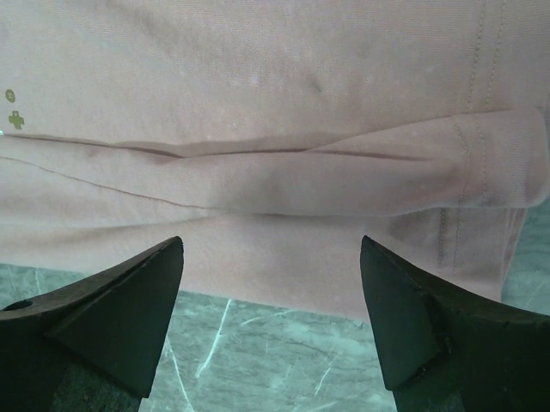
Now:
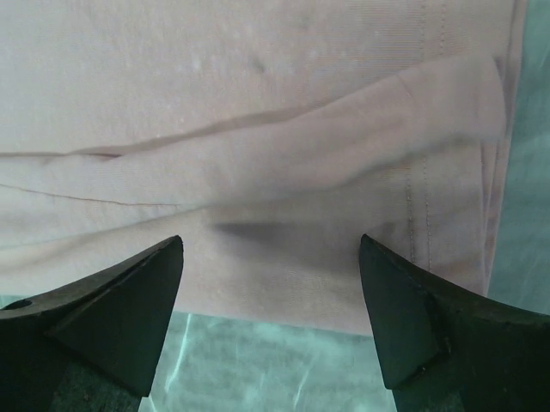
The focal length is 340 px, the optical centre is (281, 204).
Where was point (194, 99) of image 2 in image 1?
[247, 112]
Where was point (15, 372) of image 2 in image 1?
on the gripper
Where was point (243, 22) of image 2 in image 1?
[304, 46]
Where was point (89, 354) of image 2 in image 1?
on the gripper
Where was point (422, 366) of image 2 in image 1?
on the gripper
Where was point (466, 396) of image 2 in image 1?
on the gripper
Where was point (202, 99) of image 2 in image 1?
[255, 112]
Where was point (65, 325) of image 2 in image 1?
on the gripper
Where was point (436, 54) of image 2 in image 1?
[483, 91]
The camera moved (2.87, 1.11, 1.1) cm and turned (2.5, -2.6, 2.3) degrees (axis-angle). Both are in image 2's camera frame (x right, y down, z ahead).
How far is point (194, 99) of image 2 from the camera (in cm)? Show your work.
Same point in image 1: (247, 112)
Lens distortion: small
Corrected for the turn = (247, 112) rotated by (-2.5, 2.6, -2.3) degrees = (259, 129)
Disparity in x = 259 − 194 = 65 px
Pixels from centre = 259 − 281 = -22 px
Depth = (focal length × move right − pixels from centre × move ahead) / disparity = (340 × 2.87 − (-22) × 1.1) / 65 = (975.8 − (-24.2)) / 65 = 1000 / 65 = 15.4 cm
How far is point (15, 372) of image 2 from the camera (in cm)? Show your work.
Same point in image 1: it moves with the camera, so can't triangulate
Depth ≈ 6.0 cm
